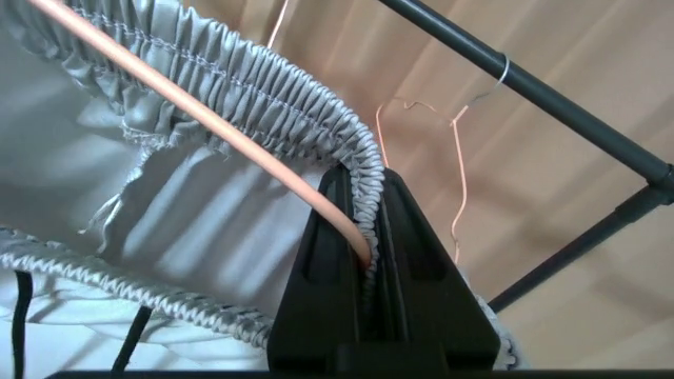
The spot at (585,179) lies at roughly 0.661 metres from the camera.
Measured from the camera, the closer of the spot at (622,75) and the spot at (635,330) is the spot at (622,75).
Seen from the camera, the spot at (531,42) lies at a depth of 0.570 metres.
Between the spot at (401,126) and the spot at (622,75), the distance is 0.368 metres.
